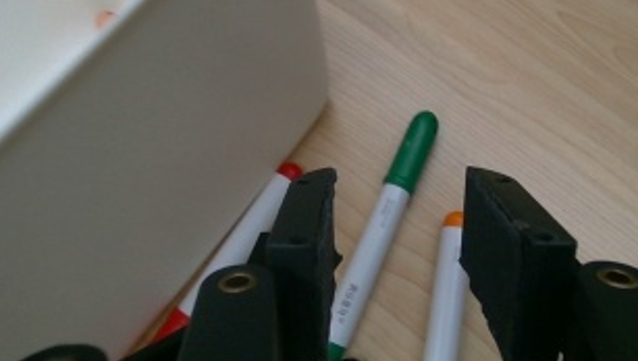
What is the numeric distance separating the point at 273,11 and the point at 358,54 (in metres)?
0.119

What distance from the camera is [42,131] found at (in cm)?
11.0

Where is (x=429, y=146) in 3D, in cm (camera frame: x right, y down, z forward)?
(5.8, -1.8, 23.0)

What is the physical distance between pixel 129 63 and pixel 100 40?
0.012 m

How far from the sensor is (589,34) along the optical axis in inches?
9.85

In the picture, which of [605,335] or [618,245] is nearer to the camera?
[605,335]

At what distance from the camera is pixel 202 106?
15.5cm

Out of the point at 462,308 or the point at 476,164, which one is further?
the point at 476,164

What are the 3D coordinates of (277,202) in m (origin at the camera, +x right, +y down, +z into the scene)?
(-0.020, 0.011, 0.232)

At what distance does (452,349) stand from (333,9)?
21.0cm

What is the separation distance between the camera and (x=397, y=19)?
27.5 centimetres

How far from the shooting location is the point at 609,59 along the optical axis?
243 mm

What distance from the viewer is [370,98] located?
10.17 inches

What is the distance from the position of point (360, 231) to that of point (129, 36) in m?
0.150

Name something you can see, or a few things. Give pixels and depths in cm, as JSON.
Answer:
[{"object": "orange-capped white marker", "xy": [441, 328], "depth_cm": 20.1}, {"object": "green-capped marker", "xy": [385, 225], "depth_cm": 21.7}, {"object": "white plastic bin", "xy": [109, 162], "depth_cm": 13.4}, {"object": "red-capped white marker", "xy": [260, 220], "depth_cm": 22.8}]

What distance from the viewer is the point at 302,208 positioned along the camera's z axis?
8.6cm

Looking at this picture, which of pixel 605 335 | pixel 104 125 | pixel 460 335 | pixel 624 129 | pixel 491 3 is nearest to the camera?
pixel 605 335

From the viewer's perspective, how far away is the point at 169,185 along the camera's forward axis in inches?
6.53
